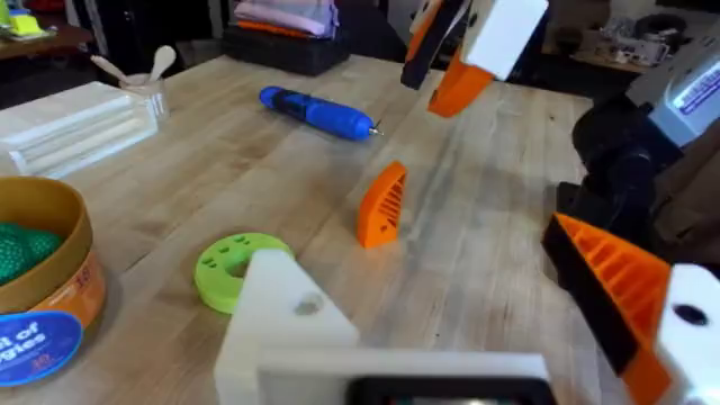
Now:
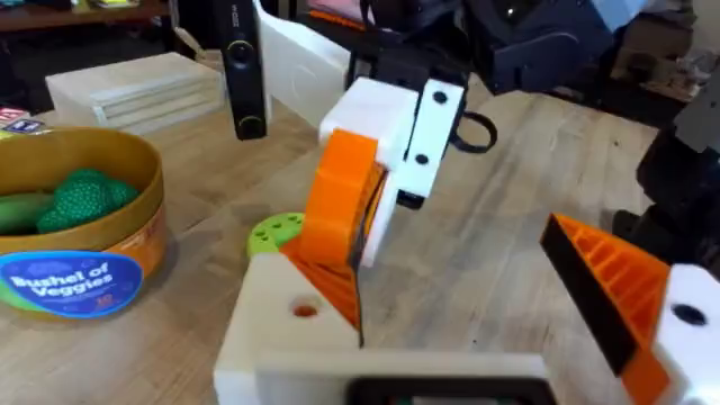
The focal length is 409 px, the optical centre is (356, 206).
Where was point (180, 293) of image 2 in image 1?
[128, 337]
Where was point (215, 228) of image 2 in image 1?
[160, 262]
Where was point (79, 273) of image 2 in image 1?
[5, 339]
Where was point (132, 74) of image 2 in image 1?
[50, 111]
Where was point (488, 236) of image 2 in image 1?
[441, 227]
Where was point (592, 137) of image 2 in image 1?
[529, 115]
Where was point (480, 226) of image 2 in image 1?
[432, 218]
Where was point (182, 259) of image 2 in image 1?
[127, 300]
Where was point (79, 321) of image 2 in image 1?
[16, 387]
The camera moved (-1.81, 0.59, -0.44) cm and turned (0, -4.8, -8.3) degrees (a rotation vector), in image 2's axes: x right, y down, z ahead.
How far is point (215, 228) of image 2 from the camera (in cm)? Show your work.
Same point in image 1: (160, 262)
Lens distortion: small
Corrected for the turn = (160, 262) rotated by (0, 4.8, 8.3) degrees = (195, 235)
Disparity in x = 195 - 215 = -20 px
Pixels from centre = 195 - 356 = -161 px
Depth = (focal length · move right - pixels from centre · move ahead) / disparity = (409 · (-1.81) - (-161) · (-0.44)) / (-20) = (-740.29 - 70.84) / (-20) = -811.13 / (-20) = 40.6 cm
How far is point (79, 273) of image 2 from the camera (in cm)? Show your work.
Same point in image 1: (5, 339)
Lens distortion: small
Corrected for the turn = (5, 339) rotated by (0, 4.8, 8.3) degrees = (47, 284)
Disparity in x = 47 - 79 = -32 px
Pixels from centre = 47 - 356 = -309 px
Depth = (focal length · move right - pixels from centre · move ahead) / disparity = (409 · (-1.81) - (-309) · (-0.44)) / (-32) = (-740.29 - 135.96) / (-32) = -876.25 / (-32) = 27.4 cm
